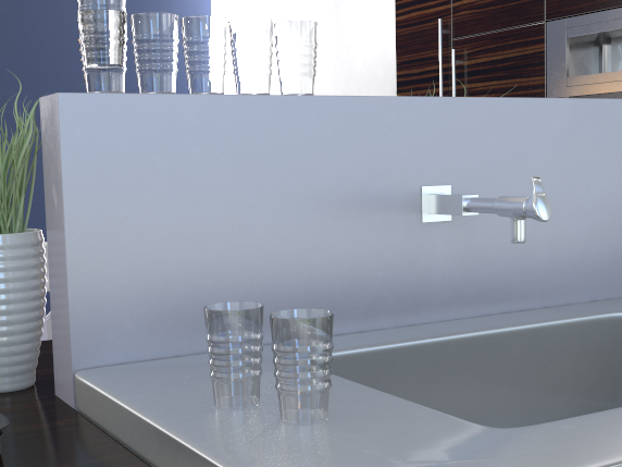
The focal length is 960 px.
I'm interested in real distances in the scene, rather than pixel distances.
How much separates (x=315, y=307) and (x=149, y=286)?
29 centimetres

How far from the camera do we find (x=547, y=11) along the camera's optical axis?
5157 mm

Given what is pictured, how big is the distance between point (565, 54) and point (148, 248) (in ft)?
13.4

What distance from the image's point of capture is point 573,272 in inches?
72.6

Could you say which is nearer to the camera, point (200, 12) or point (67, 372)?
point (67, 372)

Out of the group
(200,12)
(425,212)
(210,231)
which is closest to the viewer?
(210,231)

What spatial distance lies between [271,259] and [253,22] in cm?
37

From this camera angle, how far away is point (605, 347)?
174 centimetres

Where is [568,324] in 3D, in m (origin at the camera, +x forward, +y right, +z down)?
(1.70, 0.45, 0.16)

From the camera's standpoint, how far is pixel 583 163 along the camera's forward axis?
1.84 m

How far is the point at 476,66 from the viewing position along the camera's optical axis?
5687 mm

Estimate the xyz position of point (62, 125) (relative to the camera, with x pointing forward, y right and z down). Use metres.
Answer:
(1.35, -0.35, -0.15)

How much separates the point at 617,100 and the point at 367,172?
595 mm

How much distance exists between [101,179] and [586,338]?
0.90 metres

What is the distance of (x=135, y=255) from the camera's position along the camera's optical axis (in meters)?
1.41

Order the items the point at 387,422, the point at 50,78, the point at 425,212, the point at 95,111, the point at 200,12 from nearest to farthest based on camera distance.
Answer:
the point at 387,422 < the point at 95,111 < the point at 425,212 < the point at 50,78 < the point at 200,12

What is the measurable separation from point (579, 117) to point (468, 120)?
0.88ft

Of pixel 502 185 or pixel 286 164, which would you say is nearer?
pixel 286 164

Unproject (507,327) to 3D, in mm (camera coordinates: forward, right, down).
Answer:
(1633, 333, 159)

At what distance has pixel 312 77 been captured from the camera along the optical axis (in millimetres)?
1567

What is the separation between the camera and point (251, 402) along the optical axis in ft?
3.69

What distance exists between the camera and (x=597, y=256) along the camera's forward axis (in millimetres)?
1874

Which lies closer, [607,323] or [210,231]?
[210,231]
